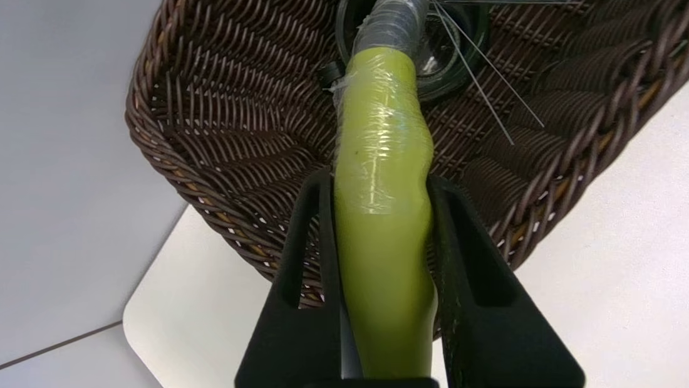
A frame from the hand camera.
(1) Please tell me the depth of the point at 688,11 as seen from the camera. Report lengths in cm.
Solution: It's 12.9 cm away.
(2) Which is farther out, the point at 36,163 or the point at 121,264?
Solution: The farther one is the point at 121,264.
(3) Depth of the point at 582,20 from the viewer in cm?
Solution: The depth is 21.5 cm.
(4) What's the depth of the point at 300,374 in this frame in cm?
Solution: About 6.9 cm from the camera.
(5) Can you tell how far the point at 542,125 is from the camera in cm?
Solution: 18.2 cm from the camera.
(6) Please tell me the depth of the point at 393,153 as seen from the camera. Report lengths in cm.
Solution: About 11.2 cm.
